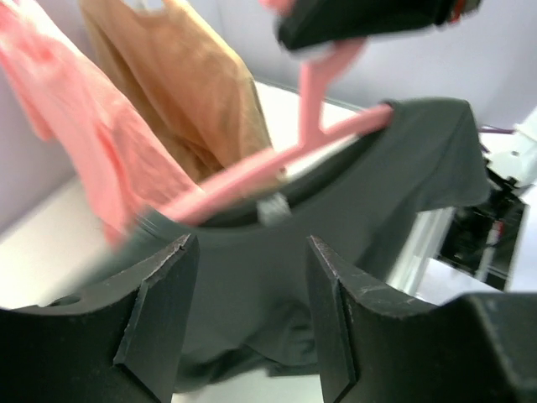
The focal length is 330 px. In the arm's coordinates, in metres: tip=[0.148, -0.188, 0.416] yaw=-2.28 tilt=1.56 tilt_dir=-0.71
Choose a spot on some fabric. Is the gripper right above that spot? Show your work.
Fabric: pixel (71, 102)
Going straight down, the gripper lands at: (276, 395)
Gap right in the image ≈ -0.201 m
Gap up in the image ≈ 0.215 m
Image right, in the arm's axes = (cos(yaw), sin(yaw)) = (cos(-2.28), sin(-2.28)) = (-0.651, -0.759)
Image up, in the arm's axes = (-sin(yaw), cos(yaw)) = (0.759, -0.651)
Move = gap right × image right + gap up × image up = -0.201 × (-0.651, -0.759) + 0.215 × (0.759, -0.651) = (0.294, 0.013) m
Goal = tip + move = (0.148, -0.188) + (0.294, 0.013) = (0.442, -0.175) m
Length of the move = √(0.294² + 0.013²) = 0.294 m
Lined up (within 0.02 m)? 0.294 ≥ 0.02, so no
